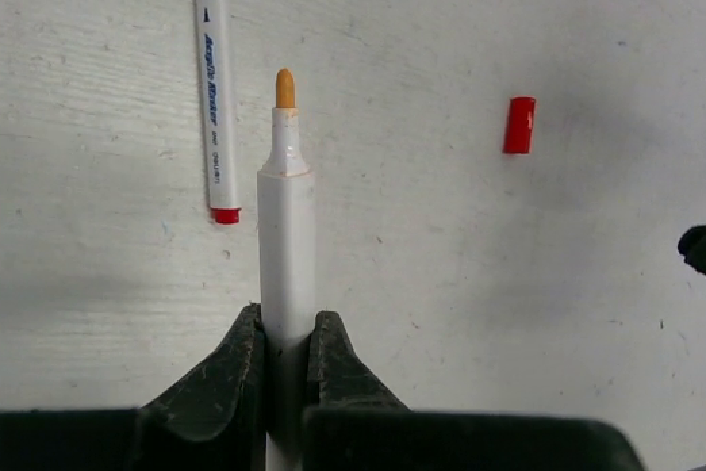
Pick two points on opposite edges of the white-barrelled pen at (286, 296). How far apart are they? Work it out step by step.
Actual size ≈ 1.2 cm
Opposite edges: (261, 297), (314, 296)
Size in pixels = sqrt((314 - 261)^2 + (297 - 296)^2) = 53 px
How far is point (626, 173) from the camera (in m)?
0.367
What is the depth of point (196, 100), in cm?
20.9
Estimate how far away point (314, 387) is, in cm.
9.1
